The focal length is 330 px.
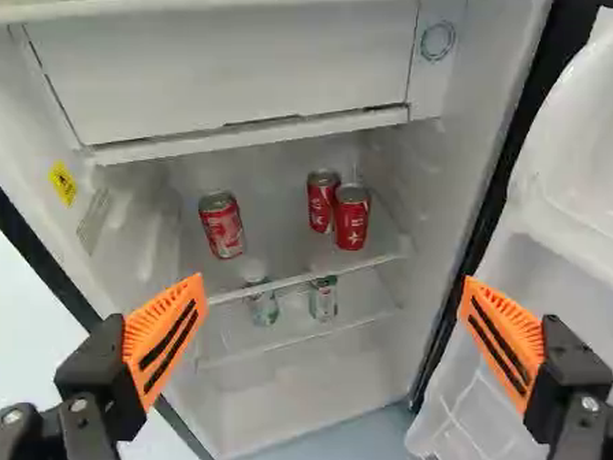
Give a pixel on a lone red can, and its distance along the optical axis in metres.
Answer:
[222, 225], 0.508 metres

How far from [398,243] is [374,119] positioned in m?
0.257

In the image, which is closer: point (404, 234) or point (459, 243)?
point (459, 243)

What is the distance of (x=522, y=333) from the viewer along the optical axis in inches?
4.95

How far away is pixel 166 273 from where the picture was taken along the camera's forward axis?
52.2 centimetres

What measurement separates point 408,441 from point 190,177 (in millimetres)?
645

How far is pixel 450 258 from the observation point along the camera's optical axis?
442mm

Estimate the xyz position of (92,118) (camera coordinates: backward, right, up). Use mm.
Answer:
(-297, -188, 98)

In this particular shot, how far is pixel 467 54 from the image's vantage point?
12.46 inches

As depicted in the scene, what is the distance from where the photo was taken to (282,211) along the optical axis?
74.1 cm

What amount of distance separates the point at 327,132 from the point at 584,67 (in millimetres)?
236

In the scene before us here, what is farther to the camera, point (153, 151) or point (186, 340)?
point (153, 151)

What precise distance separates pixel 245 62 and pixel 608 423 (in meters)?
0.326

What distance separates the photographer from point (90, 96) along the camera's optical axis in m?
0.282

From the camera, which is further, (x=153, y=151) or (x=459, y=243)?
(x=459, y=243)

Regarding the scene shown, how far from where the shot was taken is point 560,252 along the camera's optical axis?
0.776 ft

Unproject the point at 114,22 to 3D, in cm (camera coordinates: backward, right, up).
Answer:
(-24.7, -14.4, 15.6)

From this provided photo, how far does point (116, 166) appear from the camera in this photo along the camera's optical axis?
410mm
